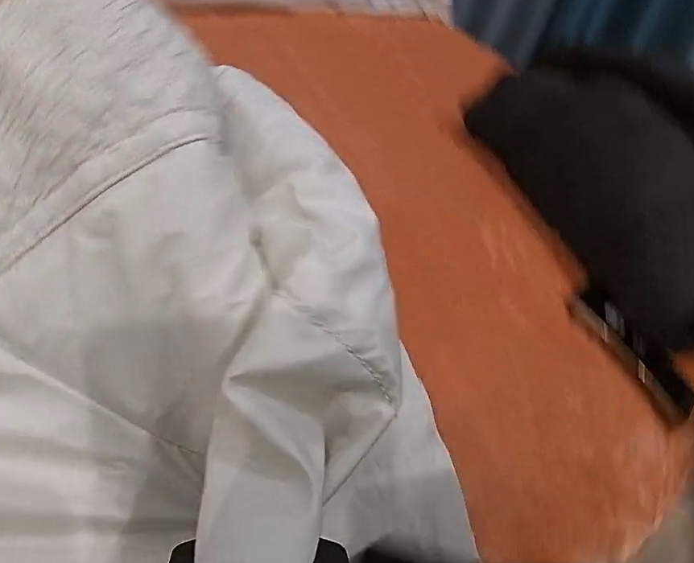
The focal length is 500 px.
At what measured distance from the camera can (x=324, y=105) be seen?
575 millimetres

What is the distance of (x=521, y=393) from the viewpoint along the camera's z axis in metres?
0.351

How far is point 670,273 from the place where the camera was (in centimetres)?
40.4

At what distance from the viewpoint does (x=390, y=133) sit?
1.858 ft

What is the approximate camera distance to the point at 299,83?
61.1 centimetres

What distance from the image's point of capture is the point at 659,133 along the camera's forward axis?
0.450m

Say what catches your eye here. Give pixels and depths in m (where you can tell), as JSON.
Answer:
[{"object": "orange bed cover", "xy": [465, 289], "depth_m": 0.410}, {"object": "black garment", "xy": [658, 192], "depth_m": 0.429}, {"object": "large white padded jacket", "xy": [6, 337]}]

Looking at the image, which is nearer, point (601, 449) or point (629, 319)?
point (601, 449)

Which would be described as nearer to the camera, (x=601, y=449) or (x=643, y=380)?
(x=601, y=449)

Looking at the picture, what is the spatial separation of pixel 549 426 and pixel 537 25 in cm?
150.4

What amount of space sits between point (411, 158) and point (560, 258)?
0.629ft

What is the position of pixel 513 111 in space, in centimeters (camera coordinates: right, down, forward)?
(20.4, -21.1, 55.9)

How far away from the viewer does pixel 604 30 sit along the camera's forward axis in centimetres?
119.9

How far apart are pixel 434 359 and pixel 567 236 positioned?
0.869 ft

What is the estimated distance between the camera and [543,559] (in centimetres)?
26.1

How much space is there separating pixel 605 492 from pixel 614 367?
0.453ft

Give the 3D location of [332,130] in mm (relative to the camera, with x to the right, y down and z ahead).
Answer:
(-11, -168, 535)

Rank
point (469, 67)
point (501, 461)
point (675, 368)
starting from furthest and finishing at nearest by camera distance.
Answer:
point (469, 67) > point (675, 368) > point (501, 461)
